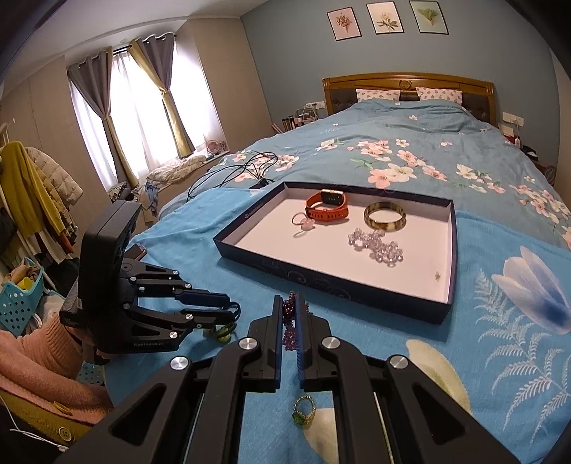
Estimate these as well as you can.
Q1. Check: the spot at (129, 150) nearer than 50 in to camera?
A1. no

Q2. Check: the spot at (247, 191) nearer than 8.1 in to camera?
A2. no

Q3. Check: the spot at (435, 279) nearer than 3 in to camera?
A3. no

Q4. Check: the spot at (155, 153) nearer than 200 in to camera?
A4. yes

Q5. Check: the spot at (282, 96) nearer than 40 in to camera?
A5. no

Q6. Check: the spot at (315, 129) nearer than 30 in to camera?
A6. no

